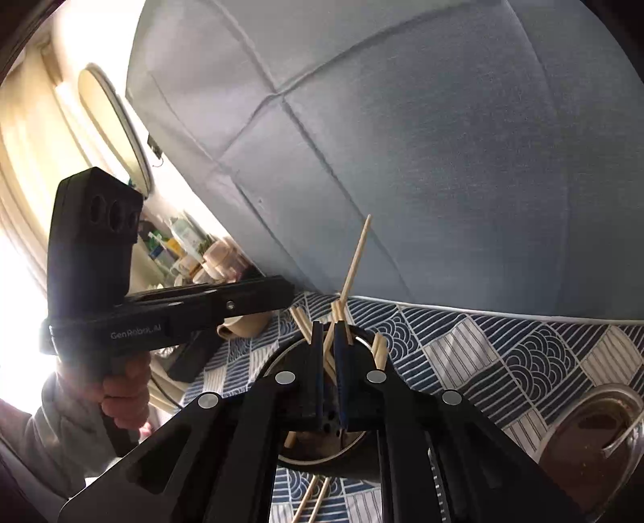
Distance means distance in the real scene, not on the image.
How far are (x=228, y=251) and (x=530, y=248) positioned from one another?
0.576 meters

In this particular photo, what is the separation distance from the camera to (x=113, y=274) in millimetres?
120

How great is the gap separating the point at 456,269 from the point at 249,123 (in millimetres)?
276

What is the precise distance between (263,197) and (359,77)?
0.750ft

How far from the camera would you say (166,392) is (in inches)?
33.20

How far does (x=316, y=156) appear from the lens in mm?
226

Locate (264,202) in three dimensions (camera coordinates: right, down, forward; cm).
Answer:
(-8.2, -9.4, 34.5)

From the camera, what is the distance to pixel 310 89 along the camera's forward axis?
0.547ft

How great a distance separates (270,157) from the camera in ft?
0.857

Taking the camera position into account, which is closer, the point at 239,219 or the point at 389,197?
the point at 389,197

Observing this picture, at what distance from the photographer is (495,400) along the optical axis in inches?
7.06

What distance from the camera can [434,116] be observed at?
135mm

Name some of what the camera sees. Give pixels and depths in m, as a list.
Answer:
- patterned navy-and-white tablecloth (463, 354): 0.241 m

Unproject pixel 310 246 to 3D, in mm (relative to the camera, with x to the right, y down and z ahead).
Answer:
(-17, -31, 369)

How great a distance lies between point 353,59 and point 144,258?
110.1 cm

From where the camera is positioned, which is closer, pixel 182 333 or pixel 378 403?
pixel 378 403

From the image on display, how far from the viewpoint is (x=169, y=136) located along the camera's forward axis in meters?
0.348

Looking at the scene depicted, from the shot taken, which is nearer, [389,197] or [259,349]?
[389,197]
